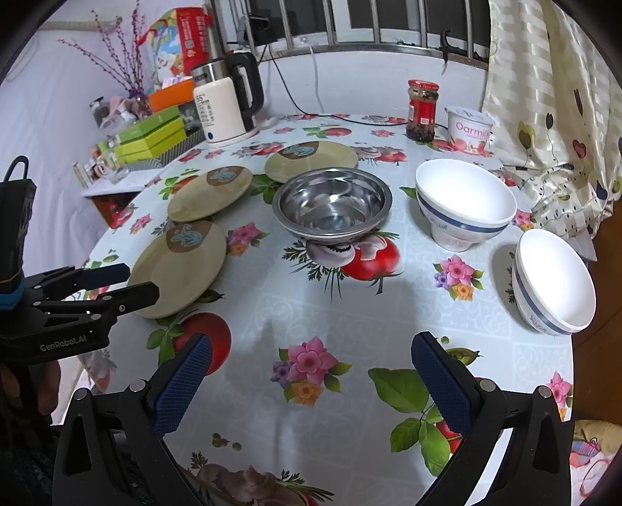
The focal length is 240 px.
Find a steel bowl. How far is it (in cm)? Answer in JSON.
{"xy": [327, 206], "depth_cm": 29.5}
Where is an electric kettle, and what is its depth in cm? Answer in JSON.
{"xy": [221, 97], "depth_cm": 43.2}
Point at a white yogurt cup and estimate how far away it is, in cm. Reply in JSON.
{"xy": [469, 127], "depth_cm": 33.7}
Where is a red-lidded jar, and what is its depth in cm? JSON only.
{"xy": [422, 92], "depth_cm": 33.5}
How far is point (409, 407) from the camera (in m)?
0.14
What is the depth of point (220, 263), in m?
0.24
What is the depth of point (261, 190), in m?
0.35
